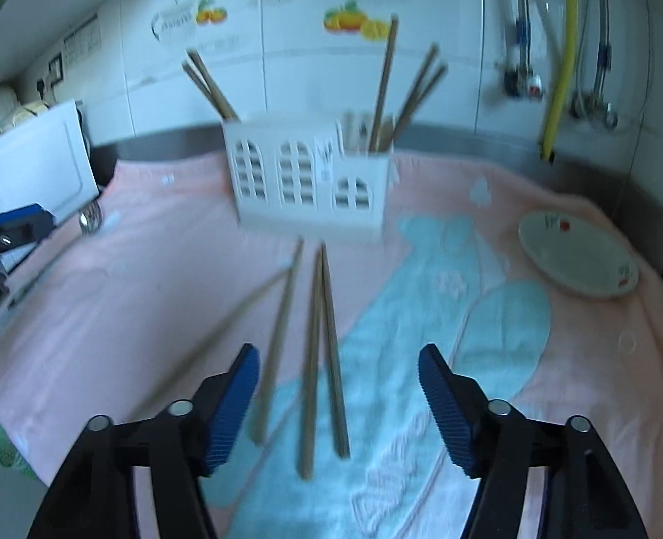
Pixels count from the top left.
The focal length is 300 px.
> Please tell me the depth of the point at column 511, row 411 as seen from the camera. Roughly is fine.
0.07 metres.
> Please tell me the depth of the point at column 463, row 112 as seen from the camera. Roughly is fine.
0.37 metres.
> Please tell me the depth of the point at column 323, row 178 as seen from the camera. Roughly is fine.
0.31 metres.
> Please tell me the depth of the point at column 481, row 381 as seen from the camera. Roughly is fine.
0.20 metres.
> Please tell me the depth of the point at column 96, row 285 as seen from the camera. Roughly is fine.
0.30 metres.
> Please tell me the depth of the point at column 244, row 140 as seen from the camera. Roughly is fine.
0.31 metres.
